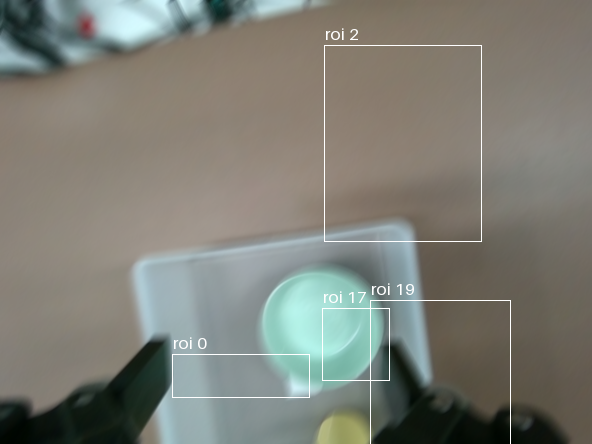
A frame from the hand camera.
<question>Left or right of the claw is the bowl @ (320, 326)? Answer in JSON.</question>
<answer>{"value": "right"}</answer>
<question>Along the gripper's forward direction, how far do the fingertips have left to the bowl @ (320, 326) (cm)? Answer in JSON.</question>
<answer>{"value_cm": 23.1}</answer>
